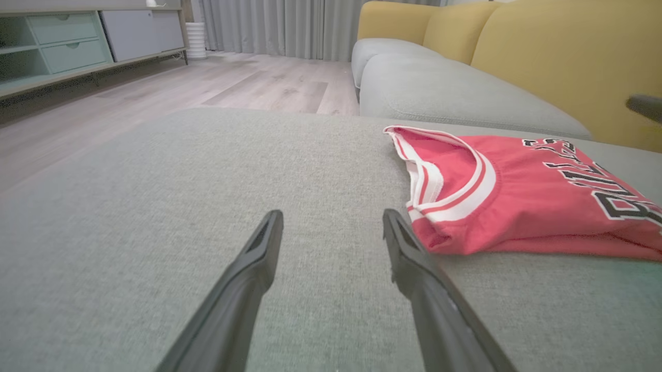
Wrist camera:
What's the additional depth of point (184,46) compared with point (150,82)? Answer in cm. 54.5 cm
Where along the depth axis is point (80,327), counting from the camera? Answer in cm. 13.8 cm
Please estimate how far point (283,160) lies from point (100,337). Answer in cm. 20.2 cm
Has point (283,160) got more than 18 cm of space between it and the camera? Yes
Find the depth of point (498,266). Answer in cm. 18.0 cm
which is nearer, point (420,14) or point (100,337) Point (100,337)
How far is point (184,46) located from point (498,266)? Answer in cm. 312.8 cm
